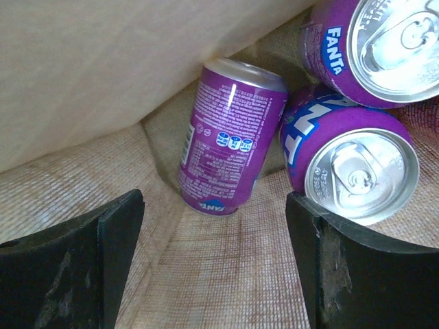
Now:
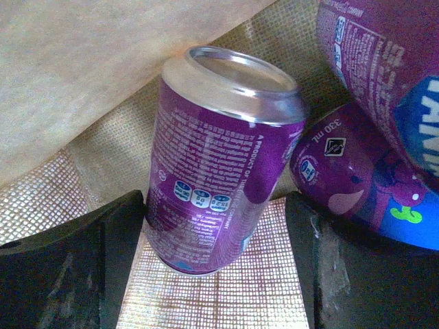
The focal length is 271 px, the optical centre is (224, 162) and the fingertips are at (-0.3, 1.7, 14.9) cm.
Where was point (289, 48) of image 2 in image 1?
[277, 60]
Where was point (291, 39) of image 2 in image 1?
[279, 56]
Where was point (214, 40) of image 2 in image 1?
[232, 55]
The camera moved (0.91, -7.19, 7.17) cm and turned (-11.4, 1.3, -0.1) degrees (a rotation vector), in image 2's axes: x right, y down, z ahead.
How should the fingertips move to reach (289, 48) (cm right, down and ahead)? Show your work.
Match in image 1: (277, 60)
Lens distortion: small
Corrected for the turn = (277, 60) rotated by (11.4, -1.3, 0.1) degrees = (276, -7)
Shift in y = -7 - 48 = -55 px
Pixels from centre = -7 - 162 = -169 px
Depth = (focal length × move down - pixels from centre × move ahead) / shift = (271 × (-7.19) - (-169) × 7.17) / (-55) = (-1948.49 - (-1211.73)) / (-55) = -736.76 / (-55) = 13.4 cm
Right of the camera = (x - centre x) × depth / focal length = (289 - 224) × 13.4 / 271 = 3.2 cm
Down from the camera = (y - centre y) × depth / focal length = (48 - 162) × 13.4 / 271 = -5.6 cm
From the fingertips = (right, down, depth) - fingertips = (3.2, -5.6, 13.4) - (-0.3, 1.7, 14.9) = (3.5, -7.3, -1.5) cm
If I closed now, would that point be between the fingertips? no
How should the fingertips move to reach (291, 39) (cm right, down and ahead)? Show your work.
Match in image 1: (279, 56)
Lens distortion: small
Corrected for the turn = (279, 56) rotated by (11.4, -1.3, 0.1) degrees = (278, -12)
Shift in y = -12 - 39 = -51 px
Pixels from centre = -12 - 162 = -174 px
Depth = (focal length × move down - pixels from centre × move ahead) / shift = (271 × (-7.19) - (-174) × 7.17) / (-51) = (-1948.49 - (-1247.58)) / (-51) = -700.91 / (-51) = 13.7 cm
Right of the camera = (x - centre x) × depth / focal length = (291 - 224) × 13.7 / 271 = 3.4 cm
Down from the camera = (y - centre y) × depth / focal length = (39 - 162) × 13.7 / 271 = -6.2 cm
From the fingertips = (right, down, depth) - fingertips = (3.4, -6.2, 13.7) - (-0.3, 1.7, 14.9) = (3.7, -7.9, -1.2) cm
If I closed now, would that point be between the fingertips? no
